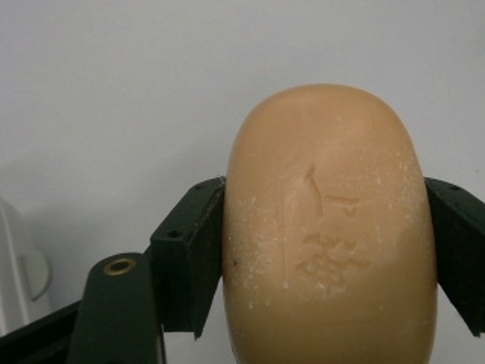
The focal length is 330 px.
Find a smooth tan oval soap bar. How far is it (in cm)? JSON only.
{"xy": [329, 251], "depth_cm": 7.2}
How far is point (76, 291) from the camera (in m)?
0.165
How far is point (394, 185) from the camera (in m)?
0.079
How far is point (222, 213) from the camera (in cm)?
8.8
